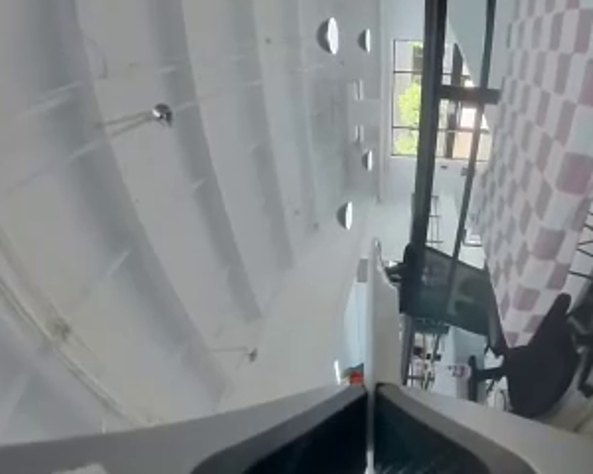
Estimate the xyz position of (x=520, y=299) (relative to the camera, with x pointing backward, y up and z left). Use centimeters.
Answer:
(-67.2, -17.7, -61.6)

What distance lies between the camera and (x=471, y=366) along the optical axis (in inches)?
52.27

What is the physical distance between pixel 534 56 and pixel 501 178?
0.451m

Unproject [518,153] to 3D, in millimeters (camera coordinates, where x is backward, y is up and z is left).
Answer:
(-736, 271, -664)

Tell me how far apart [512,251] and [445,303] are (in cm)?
75.1

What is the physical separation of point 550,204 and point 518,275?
0.251m

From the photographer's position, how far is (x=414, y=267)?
1368mm

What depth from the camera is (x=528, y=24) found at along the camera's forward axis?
0.605m

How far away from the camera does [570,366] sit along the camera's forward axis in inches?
29.13

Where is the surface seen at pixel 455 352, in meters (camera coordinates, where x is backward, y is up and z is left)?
(-1.447, -0.661, -0.865)

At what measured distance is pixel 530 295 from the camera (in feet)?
2.127

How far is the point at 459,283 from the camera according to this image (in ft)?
4.299

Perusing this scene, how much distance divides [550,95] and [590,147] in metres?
0.190

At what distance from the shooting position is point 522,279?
25.73 inches

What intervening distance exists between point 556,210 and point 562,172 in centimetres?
9.1

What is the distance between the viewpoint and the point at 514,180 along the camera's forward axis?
0.766 meters

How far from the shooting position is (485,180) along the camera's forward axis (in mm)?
1132

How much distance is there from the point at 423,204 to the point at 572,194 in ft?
2.971
